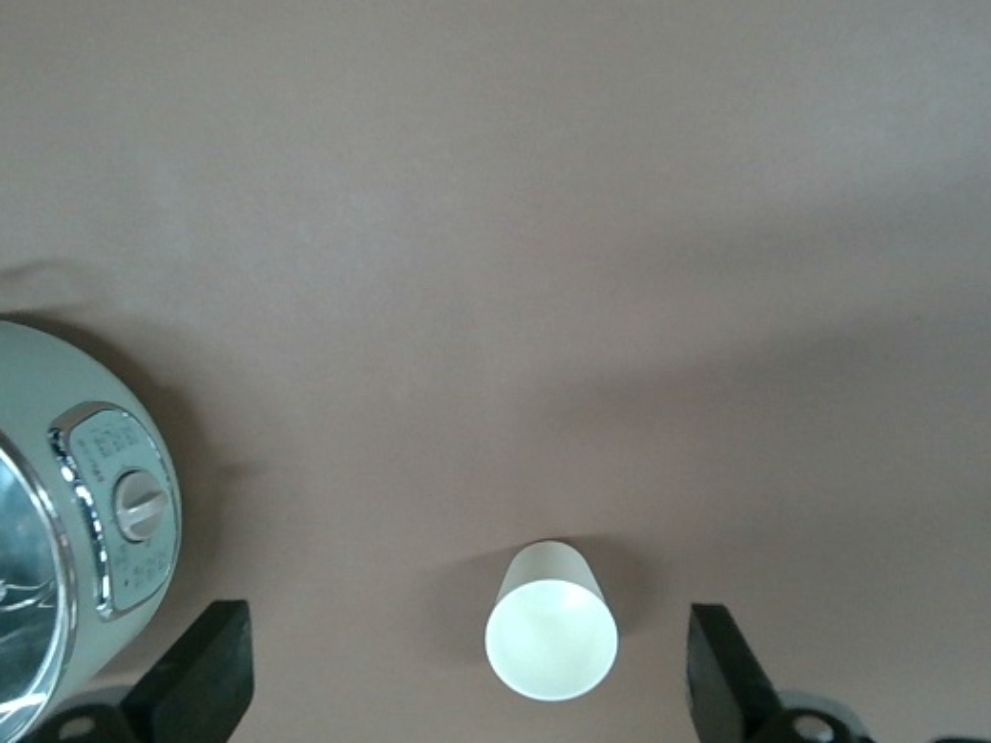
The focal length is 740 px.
lateral correction for the grey-green cooker at (14, 530) = left
the grey-green cooker at (14, 530) distance to camera (m) = 0.426
